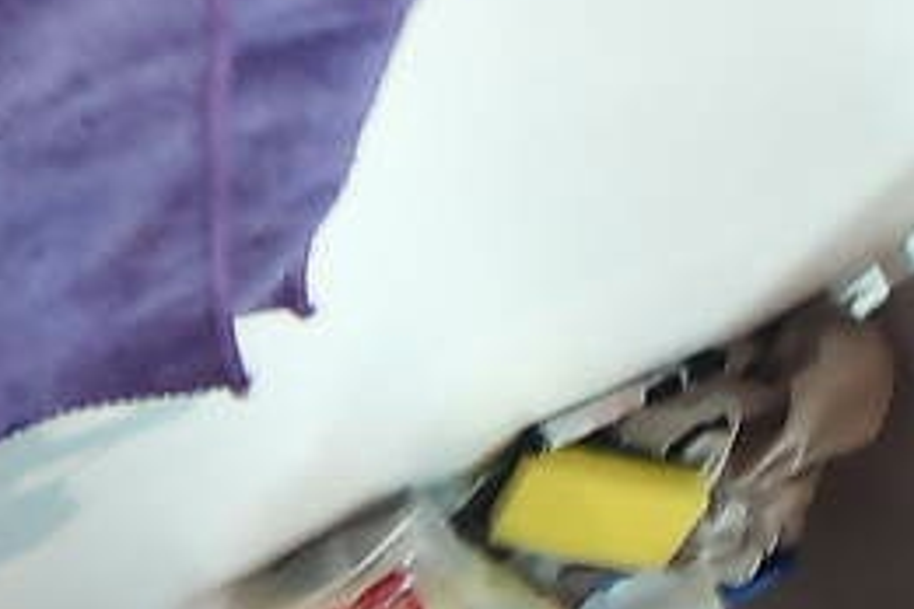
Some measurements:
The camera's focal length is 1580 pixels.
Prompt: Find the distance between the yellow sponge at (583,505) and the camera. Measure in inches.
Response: It's 33.8 in away.

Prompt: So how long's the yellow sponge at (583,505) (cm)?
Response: Roughly 10.6 cm.

